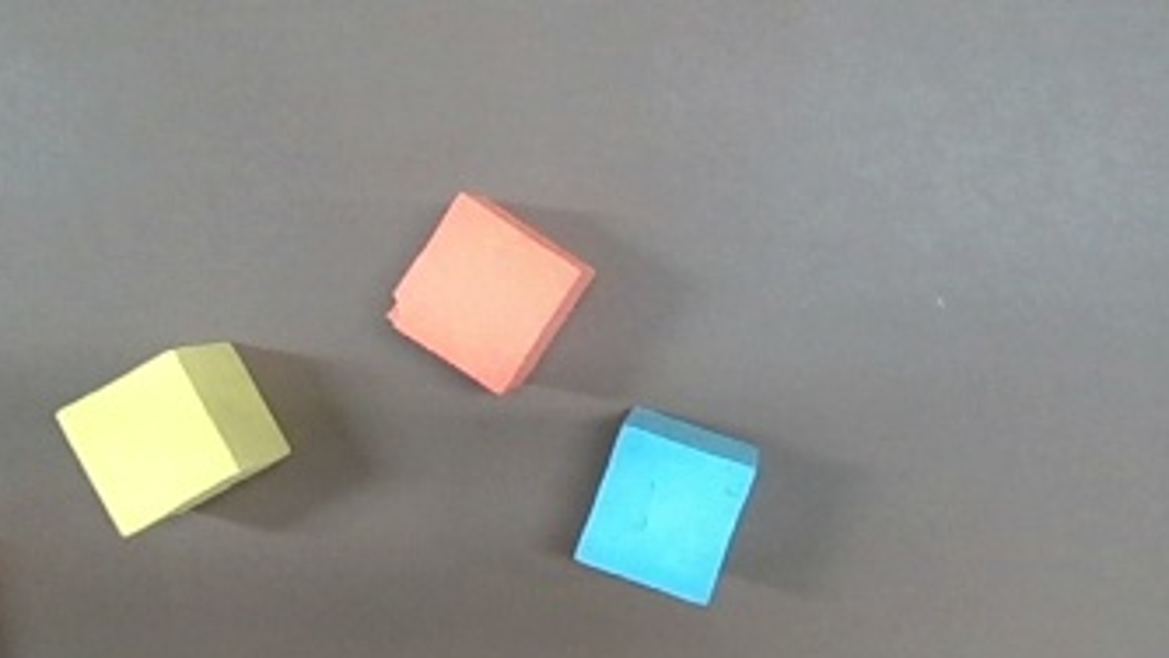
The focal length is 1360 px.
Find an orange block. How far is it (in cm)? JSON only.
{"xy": [491, 288], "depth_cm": 55.1}
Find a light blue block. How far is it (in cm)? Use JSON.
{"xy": [673, 495], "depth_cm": 55.7}
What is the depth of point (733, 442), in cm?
59.6
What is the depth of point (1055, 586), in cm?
61.0
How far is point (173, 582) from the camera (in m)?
0.63
